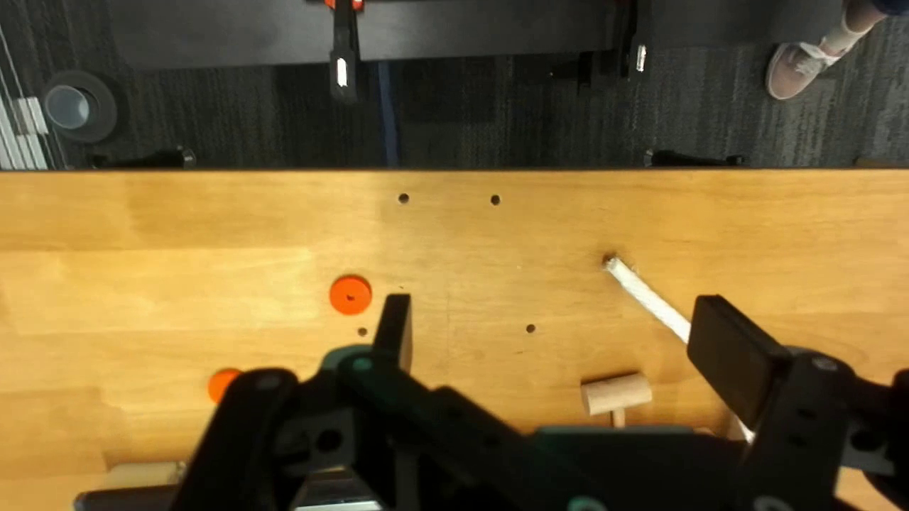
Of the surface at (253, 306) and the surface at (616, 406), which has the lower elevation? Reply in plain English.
Of the surface at (253, 306) and the surface at (616, 406), the surface at (253, 306) is lower.

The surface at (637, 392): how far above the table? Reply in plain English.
The surface at (637, 392) is 2.1 centimeters above the table.

